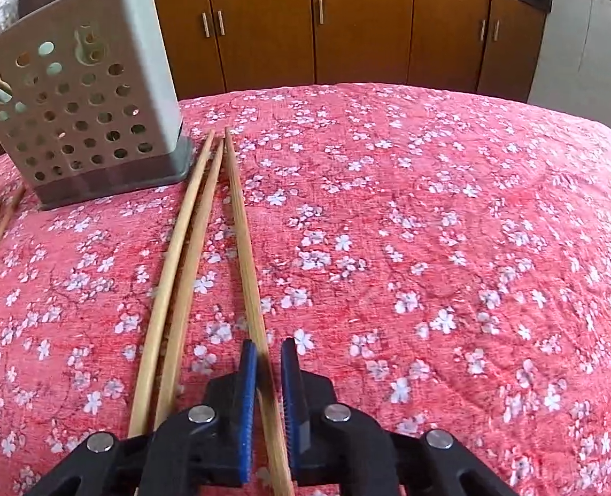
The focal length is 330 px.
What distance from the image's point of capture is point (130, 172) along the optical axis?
19.6cm

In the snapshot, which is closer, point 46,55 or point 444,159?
point 46,55

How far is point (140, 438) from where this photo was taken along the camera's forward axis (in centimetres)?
6.6

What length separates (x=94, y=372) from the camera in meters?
0.120

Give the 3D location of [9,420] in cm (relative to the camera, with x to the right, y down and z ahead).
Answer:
(-14.5, 8.4, 9.6)

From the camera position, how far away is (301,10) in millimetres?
1024

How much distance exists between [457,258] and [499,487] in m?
0.130

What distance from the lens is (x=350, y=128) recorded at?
0.820 ft

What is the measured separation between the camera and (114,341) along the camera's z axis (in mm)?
131

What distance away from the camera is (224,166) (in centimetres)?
21.8

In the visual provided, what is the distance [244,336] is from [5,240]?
0.701 ft

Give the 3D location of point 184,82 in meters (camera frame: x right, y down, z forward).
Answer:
(-0.481, -0.698, 1.180)

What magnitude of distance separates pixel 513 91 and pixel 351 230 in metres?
1.761

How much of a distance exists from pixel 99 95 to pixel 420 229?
0.654ft

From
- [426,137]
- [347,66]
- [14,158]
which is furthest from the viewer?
[347,66]

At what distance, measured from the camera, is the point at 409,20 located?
1068mm

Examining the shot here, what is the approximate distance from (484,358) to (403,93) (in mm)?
270

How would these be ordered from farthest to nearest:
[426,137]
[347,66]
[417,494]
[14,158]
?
[347,66], [426,137], [14,158], [417,494]

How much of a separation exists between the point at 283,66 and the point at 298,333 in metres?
1.320

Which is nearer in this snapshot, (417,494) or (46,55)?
(417,494)

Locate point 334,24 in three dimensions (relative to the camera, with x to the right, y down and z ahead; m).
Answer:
(0.139, -0.874, 1.079)

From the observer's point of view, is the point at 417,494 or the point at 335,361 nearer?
the point at 417,494

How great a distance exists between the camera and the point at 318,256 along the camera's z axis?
165mm
